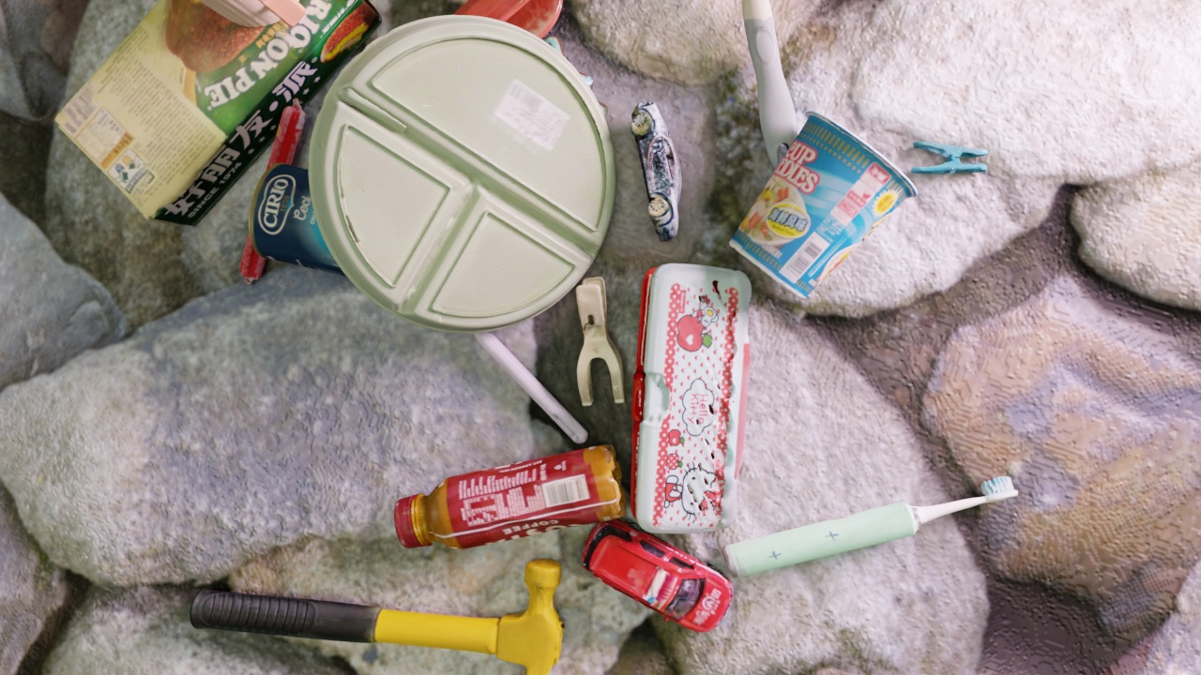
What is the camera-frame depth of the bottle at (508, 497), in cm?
66.3
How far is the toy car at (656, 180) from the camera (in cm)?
65.2
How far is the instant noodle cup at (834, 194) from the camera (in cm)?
62.5
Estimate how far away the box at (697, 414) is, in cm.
64.4
